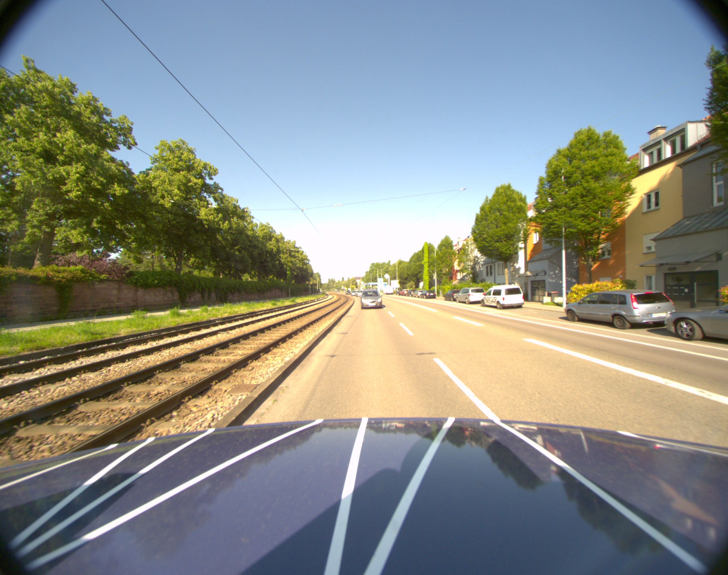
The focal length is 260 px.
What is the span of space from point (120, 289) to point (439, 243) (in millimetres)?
43173

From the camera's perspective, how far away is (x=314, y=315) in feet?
57.8

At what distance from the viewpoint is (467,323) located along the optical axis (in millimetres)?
11788

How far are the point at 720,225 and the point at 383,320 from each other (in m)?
15.9

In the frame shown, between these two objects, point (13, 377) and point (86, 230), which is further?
point (86, 230)

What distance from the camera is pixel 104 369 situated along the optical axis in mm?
5573

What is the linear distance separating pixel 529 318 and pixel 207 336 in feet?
54.3

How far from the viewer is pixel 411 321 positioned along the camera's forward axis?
12.7 metres

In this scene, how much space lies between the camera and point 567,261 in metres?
22.4

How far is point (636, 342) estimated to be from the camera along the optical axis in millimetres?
8284

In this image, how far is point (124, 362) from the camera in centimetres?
601

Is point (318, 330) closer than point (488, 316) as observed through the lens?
Yes

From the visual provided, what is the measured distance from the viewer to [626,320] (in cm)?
996

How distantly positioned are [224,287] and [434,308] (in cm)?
2226

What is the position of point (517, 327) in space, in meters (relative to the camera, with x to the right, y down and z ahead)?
(6.39, 1.56, 10.73)

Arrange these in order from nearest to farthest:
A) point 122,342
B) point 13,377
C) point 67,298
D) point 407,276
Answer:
point 13,377 → point 122,342 → point 67,298 → point 407,276

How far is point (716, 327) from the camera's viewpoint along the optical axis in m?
7.36

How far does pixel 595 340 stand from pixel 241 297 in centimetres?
3350

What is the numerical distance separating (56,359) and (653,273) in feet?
93.3

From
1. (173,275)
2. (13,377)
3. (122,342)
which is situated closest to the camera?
(13,377)

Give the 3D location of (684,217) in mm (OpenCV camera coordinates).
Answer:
(17296, -3957, 13844)

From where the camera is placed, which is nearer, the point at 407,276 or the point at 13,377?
the point at 13,377

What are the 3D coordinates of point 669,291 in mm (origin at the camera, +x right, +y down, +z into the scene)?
(15963, 28, 13407)
